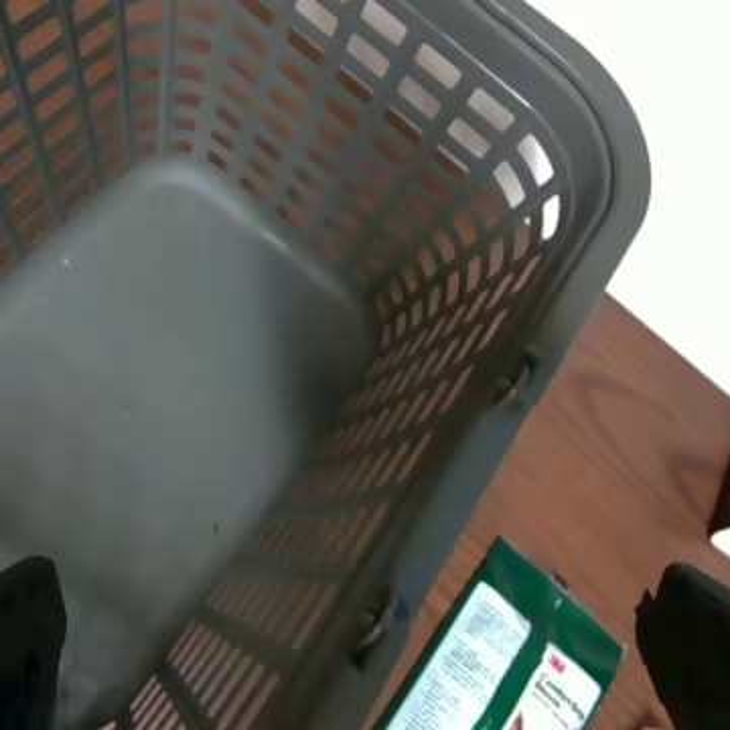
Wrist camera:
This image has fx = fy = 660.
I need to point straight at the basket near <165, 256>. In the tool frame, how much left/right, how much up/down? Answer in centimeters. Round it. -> The gripper should go 14 cm left and 7 cm down.
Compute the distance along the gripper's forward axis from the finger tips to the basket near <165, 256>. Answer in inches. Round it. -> The basket near <165, 256>: 16 in.
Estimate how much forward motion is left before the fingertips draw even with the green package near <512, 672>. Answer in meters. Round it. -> That'd be 0.26 m.
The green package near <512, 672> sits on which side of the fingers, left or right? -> Right, judging by the image.
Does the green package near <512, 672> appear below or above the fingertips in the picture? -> The green package near <512, 672> appears below the fingertips in the picture.
